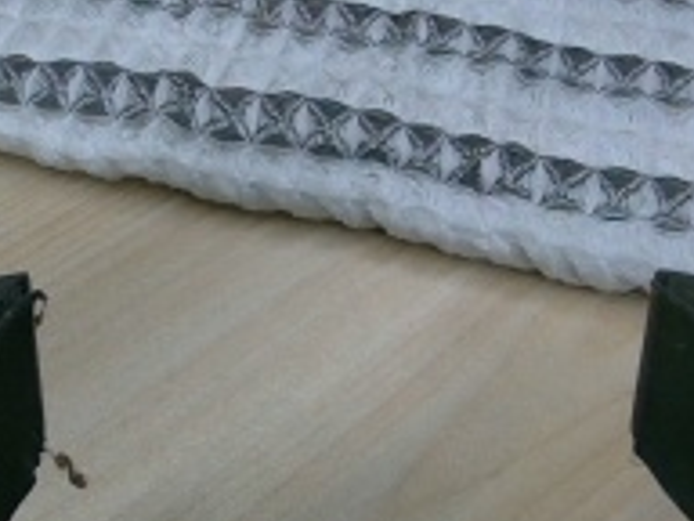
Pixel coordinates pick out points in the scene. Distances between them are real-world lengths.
Input: What distance is there between the spot at <587, 479> and the spot at <594, 421>? Reply in plain English.
Output: Measured in 3D, the distance from the spot at <587, 479> to the spot at <594, 421> is 11 mm.
Input: Can you estimate how far the spot at <63, 161> is from the spot at <478, 425>? Reply in plain English.
Output: The distance from the spot at <478, 425> to the spot at <63, 161> is 96 mm.
Input: How far away does the spot at <63, 161> sit from the point where this was shot? Reply in plain English.
Output: Looking through the camera, the spot at <63, 161> is about 156 mm away.
Input: In this picture, how far from the camera is the spot at <450, 403>? Reply in plain English.
Output: From the lens, the spot at <450, 403> is about 138 mm away.
Input: How far from the camera would you say the spot at <478, 425> is? Reply in plain English.
Output: The spot at <478, 425> lies at roughly 136 mm from the camera.
Input: Straight-line distance, the spot at <157, 309> to the spot at <450, 403>? Reply in plain English.
Output: The actual distance between the spot at <157, 309> and the spot at <450, 403> is close to 55 mm.
Input: does the camera sit more than 300 mm from the spot at <587, 479>
Reply YES or NO.
Output: NO
Input: Could you estimate how far the spot at <594, 421> is from the camera? Reply in plain English.
Output: The estimated depth of the spot at <594, 421> from the camera is 139 mm.
